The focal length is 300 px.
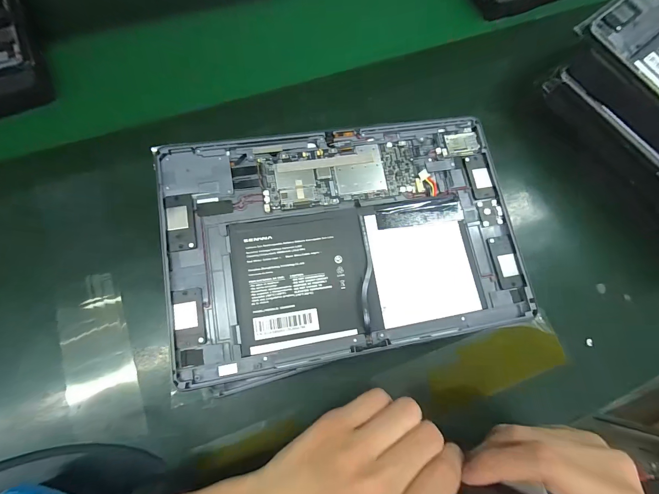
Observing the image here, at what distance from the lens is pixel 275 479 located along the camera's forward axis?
0.170 meters

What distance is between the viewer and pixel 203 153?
222mm

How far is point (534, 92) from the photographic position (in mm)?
317

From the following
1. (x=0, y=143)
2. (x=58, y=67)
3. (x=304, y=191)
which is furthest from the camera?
(x=58, y=67)

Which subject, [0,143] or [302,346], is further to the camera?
[0,143]

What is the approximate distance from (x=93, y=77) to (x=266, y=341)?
465 mm

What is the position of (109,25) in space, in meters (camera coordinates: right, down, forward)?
(-0.336, -0.338, 0.459)

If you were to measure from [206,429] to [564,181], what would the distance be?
1.385 feet

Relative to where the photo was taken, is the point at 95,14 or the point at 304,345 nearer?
the point at 304,345

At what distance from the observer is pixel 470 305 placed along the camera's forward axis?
21.8cm

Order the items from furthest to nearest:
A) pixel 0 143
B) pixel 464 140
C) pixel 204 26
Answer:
pixel 204 26 > pixel 0 143 > pixel 464 140

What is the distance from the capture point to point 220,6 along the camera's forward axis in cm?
60.9

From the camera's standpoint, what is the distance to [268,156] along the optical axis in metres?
0.229

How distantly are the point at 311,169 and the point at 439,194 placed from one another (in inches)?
4.04

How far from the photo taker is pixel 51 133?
0.348 metres

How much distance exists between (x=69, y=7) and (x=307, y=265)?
529mm

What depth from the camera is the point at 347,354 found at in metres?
0.202

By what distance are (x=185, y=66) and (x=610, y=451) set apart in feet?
2.423

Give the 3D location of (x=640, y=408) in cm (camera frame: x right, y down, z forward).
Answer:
(96.1, 49.9, 92.9)

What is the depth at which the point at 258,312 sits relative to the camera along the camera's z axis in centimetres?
20.2

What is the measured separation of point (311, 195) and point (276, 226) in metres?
0.035

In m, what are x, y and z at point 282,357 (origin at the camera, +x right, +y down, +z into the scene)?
(-0.031, 0.073, 0.198)

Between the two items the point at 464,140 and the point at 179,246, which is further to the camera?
the point at 464,140
